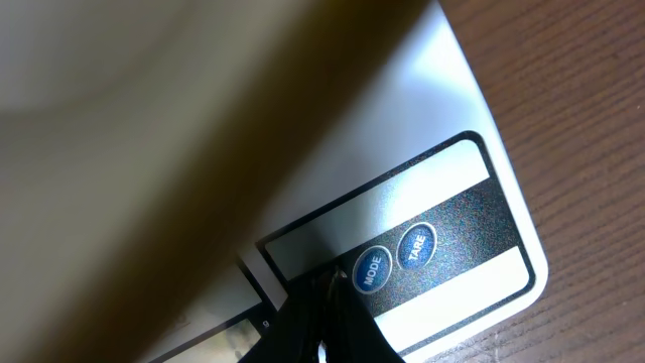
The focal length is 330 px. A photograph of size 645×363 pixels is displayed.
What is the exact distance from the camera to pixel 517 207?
0.304 ft

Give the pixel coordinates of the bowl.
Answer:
[91,70]

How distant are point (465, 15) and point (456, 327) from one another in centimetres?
9.8

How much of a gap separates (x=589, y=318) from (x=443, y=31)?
0.373 feet

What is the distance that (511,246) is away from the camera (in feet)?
0.313

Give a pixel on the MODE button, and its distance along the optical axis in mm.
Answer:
(372, 269), 94 mm

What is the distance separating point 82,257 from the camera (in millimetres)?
95

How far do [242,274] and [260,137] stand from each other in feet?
0.127

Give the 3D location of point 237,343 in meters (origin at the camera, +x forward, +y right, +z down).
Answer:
(0.097, -0.026, 0.048)

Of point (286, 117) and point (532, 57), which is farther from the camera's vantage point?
point (532, 57)

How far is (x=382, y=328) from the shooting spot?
99mm

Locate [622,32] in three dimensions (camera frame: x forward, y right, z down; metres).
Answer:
(0.106, 0.096, -0.048)

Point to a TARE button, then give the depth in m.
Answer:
(417, 247), 0.094 m

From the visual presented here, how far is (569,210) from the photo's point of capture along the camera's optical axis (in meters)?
0.112

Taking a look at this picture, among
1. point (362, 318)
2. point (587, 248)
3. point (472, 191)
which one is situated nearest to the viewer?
point (362, 318)

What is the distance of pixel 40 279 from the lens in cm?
9.7

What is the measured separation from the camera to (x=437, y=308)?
99 mm

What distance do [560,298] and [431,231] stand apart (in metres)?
0.065

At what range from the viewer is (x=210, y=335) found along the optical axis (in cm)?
9.5
